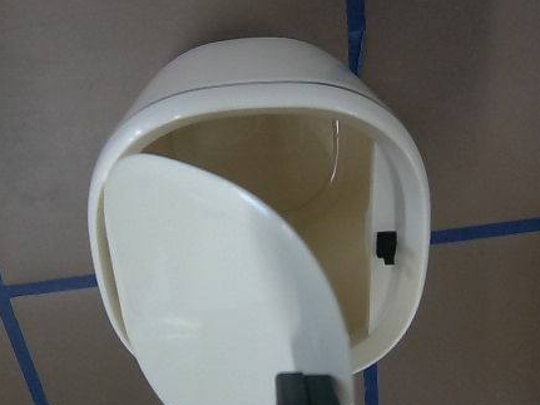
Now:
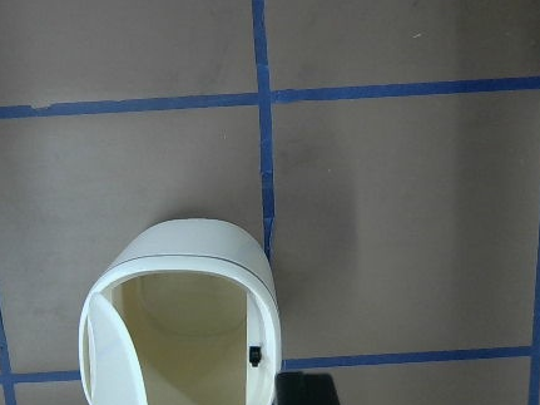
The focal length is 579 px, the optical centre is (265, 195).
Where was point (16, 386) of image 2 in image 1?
[14, 302]
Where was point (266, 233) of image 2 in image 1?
[352, 57]
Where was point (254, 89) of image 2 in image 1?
out of view
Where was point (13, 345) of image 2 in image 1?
out of view
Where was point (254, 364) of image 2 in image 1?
[389, 259]
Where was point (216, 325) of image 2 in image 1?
[282, 199]
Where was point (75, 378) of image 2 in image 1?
[91, 284]
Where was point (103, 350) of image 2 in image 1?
[131, 258]
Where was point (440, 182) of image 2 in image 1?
out of view
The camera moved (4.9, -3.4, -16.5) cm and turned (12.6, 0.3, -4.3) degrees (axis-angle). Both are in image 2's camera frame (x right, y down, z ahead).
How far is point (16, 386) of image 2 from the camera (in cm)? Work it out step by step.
Same point in image 1: (14, 302)
Lens distortion: small
Corrected for the turn = (14, 302) rotated by (-12.6, -0.3, 4.3) degrees = (-19, 421)
Shift in x = -19 - 16 = -35 px
Pixels from centre = -19 - 265 = -284 px
Depth = (focal length * move right - pixels from centre * move ahead) / shift = (579 * 4.9 - (-284) * (-16.5)) / (-35) = (2837.1 - 4686) / (-35) = -1848.9 / (-35) = 52.8 cm
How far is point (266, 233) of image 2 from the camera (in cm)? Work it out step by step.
Same point in image 1: (352, 57)
Lens distortion: small
Corrected for the turn = (352, 57) rotated by (-12.6, -0.3, 4.3) degrees = (352, 193)
Shift in x = 352 - 266 = 86 px
Pixels from centre = 352 - 265 = 87 px
Depth = (focal length * move right - pixels from centre * move ahead) / shift = (579 * 4.9 - 87 * (-16.5)) / 86 = (2837.1 - (-1435.5)) / 86 = 4272.6 / 86 = 49.7 cm
